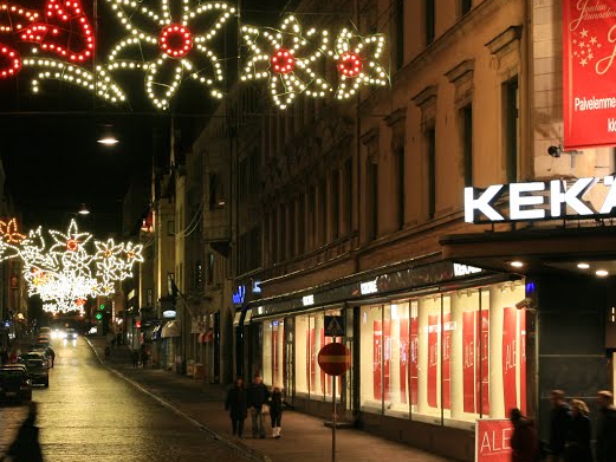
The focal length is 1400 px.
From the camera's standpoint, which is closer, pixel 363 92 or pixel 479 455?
pixel 479 455

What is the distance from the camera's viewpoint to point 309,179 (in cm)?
4282

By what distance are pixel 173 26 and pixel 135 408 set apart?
87.9 ft

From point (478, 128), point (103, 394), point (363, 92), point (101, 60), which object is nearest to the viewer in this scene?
point (101, 60)

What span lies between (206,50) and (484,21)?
654 centimetres

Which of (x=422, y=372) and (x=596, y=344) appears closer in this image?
(x=596, y=344)

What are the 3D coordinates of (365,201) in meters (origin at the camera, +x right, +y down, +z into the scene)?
(1.41, -0.72, 34.64)

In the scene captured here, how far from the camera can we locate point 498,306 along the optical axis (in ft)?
84.7

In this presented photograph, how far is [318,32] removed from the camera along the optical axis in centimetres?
3151

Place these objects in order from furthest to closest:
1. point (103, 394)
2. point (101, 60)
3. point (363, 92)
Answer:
point (103, 394), point (363, 92), point (101, 60)

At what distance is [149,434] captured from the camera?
33.4 metres

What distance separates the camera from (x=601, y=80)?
21.6 metres

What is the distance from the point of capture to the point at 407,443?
100 ft

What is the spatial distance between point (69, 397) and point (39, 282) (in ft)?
54.4

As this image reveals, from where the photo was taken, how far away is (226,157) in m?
64.9

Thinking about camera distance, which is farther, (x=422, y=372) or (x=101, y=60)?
(x=422, y=372)

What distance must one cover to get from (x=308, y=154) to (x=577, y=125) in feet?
70.1

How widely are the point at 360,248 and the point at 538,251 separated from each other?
14.9 meters

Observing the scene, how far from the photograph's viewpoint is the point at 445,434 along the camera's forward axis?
91.3 ft

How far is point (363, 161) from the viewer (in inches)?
1377

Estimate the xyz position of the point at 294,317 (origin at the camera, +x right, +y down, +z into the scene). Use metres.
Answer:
(-0.42, 2.77, 45.09)

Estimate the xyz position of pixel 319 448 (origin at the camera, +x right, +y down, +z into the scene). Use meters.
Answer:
(0.24, 4.52, 29.17)

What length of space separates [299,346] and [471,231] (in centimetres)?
1955
